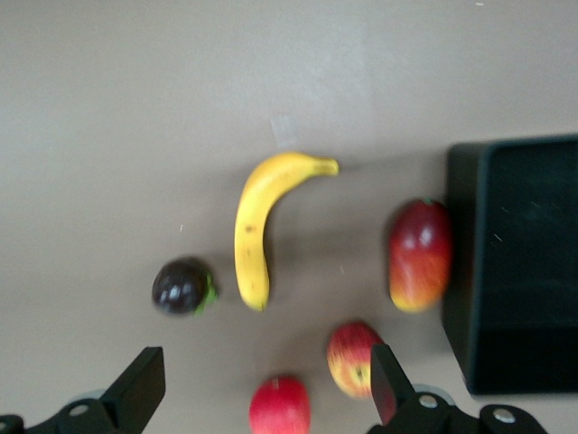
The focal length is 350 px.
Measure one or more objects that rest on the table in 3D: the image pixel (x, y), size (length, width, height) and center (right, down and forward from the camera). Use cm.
- red apple: [420, 244], [11.6, 5.6, 5.7], [13.1, 3.8, 36.3] cm
- yellow banana: [282, 173], [18.0, 7.5, 4.0], [-2.1, 0.9, 37.4] cm

